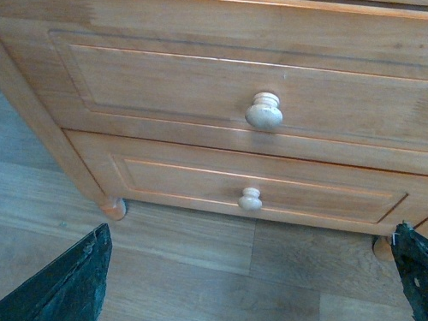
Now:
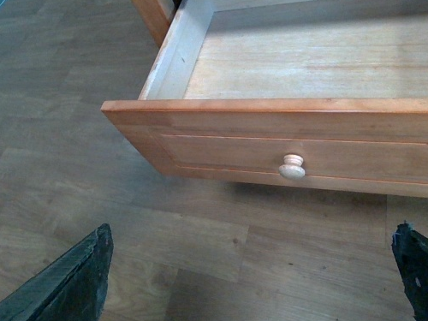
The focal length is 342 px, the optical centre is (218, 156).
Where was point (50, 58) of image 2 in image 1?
out of view
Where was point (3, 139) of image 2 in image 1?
out of view
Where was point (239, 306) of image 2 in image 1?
out of view
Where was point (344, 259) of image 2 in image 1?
out of view
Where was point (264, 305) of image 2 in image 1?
out of view
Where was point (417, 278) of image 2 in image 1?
on the gripper
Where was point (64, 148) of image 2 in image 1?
out of view
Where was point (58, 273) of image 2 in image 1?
on the gripper
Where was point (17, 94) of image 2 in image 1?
out of view
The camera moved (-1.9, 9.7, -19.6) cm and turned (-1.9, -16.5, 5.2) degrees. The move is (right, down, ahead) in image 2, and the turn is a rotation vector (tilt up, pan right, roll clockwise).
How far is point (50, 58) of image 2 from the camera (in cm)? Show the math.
Same point in image 1: out of view, so can't triangulate
Estimated depth ≈ 118.6 cm
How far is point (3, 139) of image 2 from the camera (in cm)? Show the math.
Same point in image 1: out of view, so can't triangulate
Estimated depth ≈ 102.9 cm
